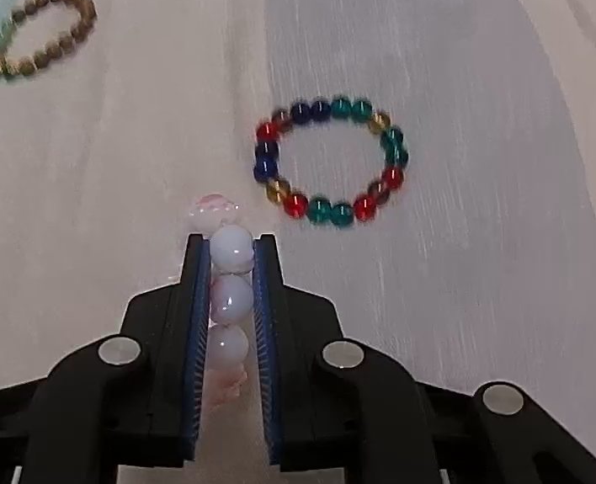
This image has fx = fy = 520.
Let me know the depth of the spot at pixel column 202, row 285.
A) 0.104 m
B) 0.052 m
A)
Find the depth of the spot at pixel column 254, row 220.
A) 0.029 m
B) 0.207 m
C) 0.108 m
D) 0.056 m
B)
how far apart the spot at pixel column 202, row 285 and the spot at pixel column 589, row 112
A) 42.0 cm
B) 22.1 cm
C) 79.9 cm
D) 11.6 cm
B)
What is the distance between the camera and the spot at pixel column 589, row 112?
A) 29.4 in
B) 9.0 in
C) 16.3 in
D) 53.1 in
B)
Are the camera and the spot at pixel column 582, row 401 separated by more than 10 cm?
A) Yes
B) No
A)
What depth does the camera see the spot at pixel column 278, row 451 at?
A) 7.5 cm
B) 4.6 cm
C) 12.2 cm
A)
